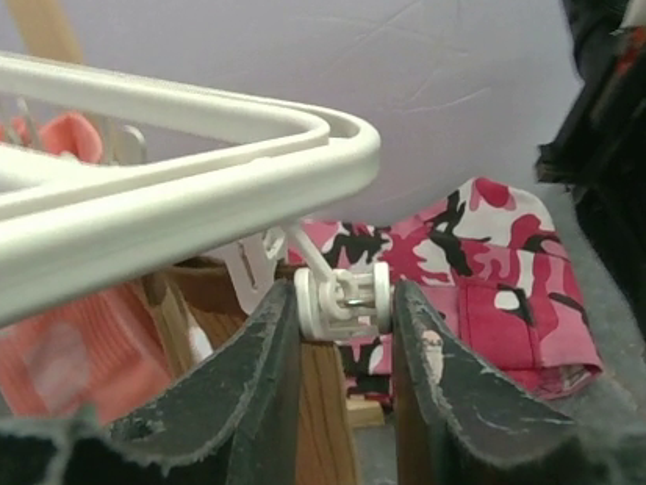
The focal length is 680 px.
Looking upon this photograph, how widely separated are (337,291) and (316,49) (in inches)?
22.11

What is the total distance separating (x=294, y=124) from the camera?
0.183 m

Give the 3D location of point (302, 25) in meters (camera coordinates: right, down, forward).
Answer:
(-0.019, -0.209, 0.643)

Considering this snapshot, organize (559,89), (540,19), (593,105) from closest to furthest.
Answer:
(593,105), (540,19), (559,89)

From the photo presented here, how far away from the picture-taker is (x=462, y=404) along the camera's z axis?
8.1cm

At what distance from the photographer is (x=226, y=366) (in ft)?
0.309

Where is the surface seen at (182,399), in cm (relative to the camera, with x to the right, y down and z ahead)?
(-1.7, 1.9, 8.4)

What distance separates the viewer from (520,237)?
0.668m

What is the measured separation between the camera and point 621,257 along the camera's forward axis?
286 mm

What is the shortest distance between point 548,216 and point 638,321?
0.423 m

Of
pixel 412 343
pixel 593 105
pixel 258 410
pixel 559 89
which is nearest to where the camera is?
pixel 258 410

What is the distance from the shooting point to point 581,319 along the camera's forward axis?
0.573 meters

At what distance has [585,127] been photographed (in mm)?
279

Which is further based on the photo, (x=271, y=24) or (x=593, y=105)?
(x=271, y=24)

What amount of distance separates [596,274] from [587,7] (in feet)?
1.345

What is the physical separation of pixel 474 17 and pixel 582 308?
0.308 meters

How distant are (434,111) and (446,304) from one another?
229mm

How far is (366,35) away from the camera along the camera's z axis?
0.660 meters

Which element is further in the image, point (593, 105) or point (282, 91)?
point (282, 91)

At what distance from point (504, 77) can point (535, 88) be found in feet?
0.141

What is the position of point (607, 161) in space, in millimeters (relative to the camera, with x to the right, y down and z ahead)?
(120, -34, 277)

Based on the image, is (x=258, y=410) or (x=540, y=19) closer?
(x=258, y=410)

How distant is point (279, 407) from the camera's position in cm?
8.2
